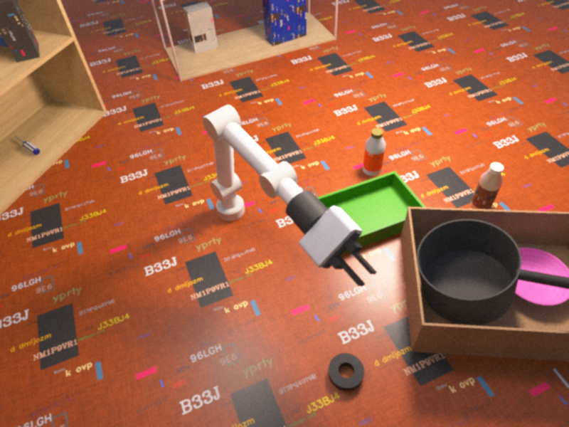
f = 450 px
the bottle at (374, 153) range from camera (m): 1.23
the tray at (375, 206) or the pot at (473, 272) farther away: tray
the point at (251, 319) z distance from camera (m): 1.01
the point at (488, 321) depth from viewpoint (m): 0.94
